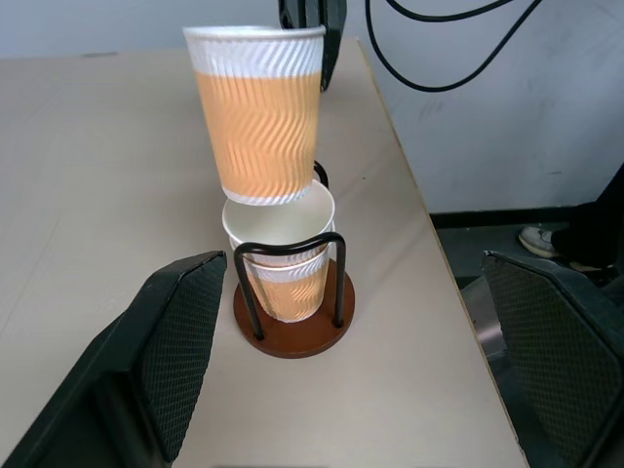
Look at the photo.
(1) Is the point at (143,436) farther from the camera than the point at (354,434)? Return a boolean.
Solution: False
(2) Depth estimate for the held cup seen at (259,117), please.
Solution: Approximately 19.0 cm.
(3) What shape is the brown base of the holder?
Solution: Round, like a disc
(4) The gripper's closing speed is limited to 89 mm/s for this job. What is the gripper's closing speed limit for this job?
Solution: The closing speed limit is 89 mm/s.
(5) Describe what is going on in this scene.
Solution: An orange and white paper cup is raised above other similar cups stacked in a holder with black bars and a brown base. The holder stands on a pale tabletop, with dark gripper fingers in the foreground. Behind the table are a light wall, black cables and part of a person's foot.
(6) Find the depth of the point at (199,368).
Solution: Approximately 8.3 cm.
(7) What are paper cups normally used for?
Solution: They are normally used for holding drinks.
(8) Which is nearer to us in this shot, the point at (412,183) or the point at (305,124)?
Solution: The point at (305,124).
